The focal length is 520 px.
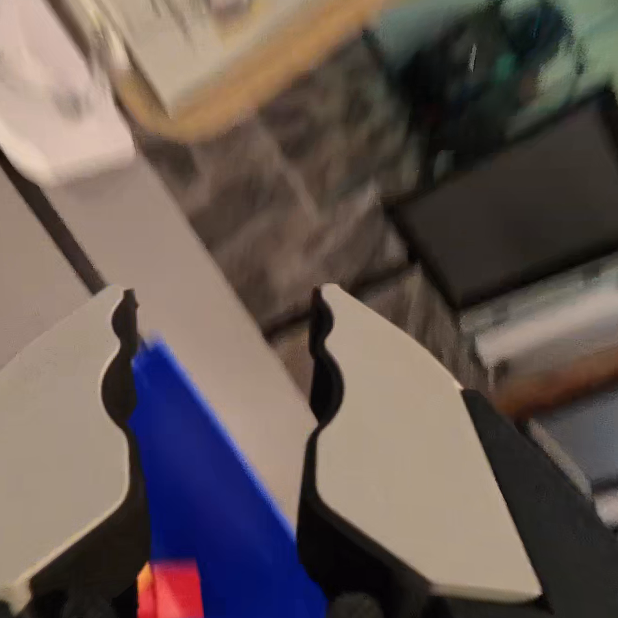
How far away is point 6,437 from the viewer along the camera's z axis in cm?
7.6

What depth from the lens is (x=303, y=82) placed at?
12.535ft

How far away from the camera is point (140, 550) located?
75mm

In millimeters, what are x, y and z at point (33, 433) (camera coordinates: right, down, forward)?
(-45, 20, 77)

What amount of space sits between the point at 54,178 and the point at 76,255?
0.232ft

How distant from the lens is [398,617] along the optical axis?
0.067 m

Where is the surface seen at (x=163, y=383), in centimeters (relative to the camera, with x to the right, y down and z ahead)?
(-9.0, 4.6, 30.4)

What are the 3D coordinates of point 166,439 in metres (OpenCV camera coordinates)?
(-0.093, 0.084, 0.320)

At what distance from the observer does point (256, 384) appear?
538 millimetres

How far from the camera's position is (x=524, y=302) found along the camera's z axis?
13.555 feet

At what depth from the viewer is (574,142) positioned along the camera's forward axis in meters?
0.739

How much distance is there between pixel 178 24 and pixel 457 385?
0.314m

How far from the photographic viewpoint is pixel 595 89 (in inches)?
27.66

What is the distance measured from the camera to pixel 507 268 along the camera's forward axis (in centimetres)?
86.1
